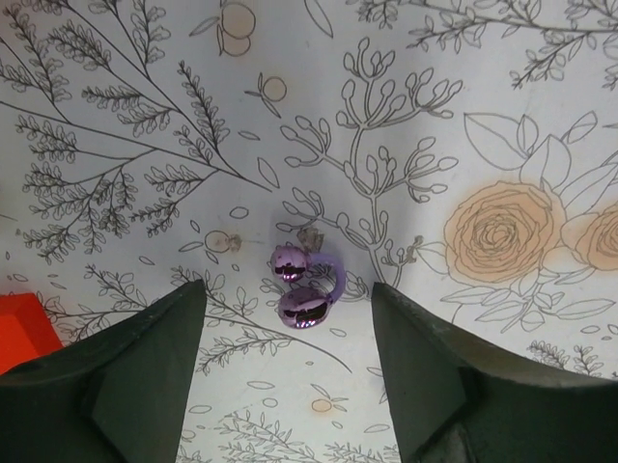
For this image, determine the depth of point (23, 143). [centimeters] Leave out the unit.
12.6
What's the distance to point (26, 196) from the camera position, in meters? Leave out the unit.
0.135
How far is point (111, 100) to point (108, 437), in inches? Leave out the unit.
3.7
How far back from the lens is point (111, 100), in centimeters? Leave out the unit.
12.1
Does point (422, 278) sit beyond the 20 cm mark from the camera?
No.
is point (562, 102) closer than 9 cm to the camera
No.
